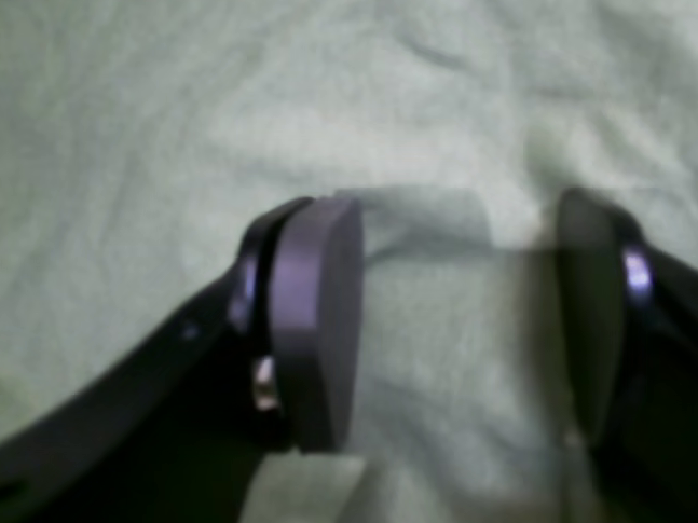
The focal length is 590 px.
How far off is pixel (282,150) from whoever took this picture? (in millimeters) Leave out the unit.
124
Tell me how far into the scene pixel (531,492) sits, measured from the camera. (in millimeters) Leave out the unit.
104
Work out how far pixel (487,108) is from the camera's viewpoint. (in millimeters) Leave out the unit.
114
